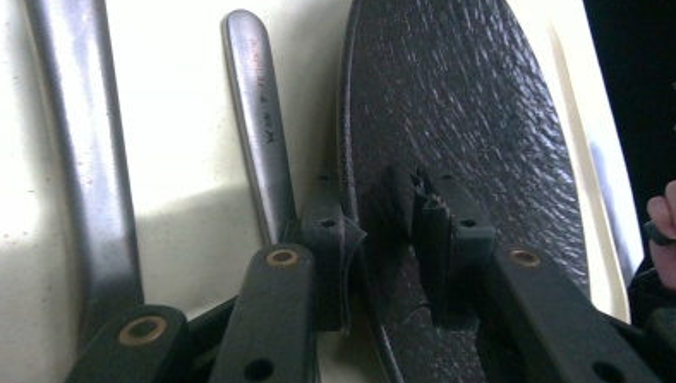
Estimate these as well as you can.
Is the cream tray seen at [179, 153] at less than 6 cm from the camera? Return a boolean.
false
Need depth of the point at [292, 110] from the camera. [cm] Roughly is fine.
11 cm
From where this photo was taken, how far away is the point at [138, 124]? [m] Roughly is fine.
0.08 m
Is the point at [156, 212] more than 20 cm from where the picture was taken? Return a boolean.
false
